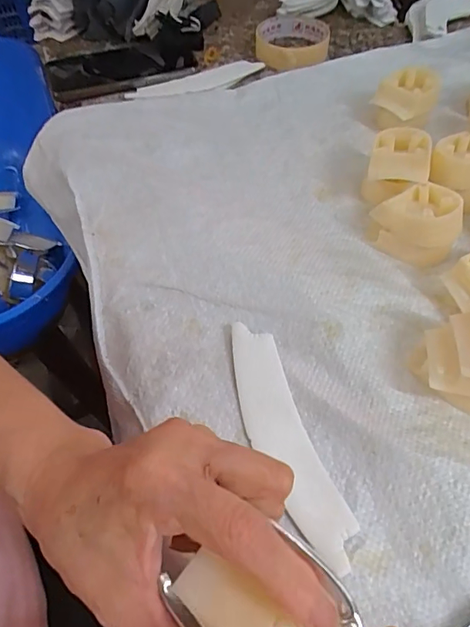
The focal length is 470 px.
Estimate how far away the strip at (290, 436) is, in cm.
28.3
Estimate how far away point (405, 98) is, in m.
0.433
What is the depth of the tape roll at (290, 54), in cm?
54.5
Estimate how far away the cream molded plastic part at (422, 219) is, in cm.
36.1
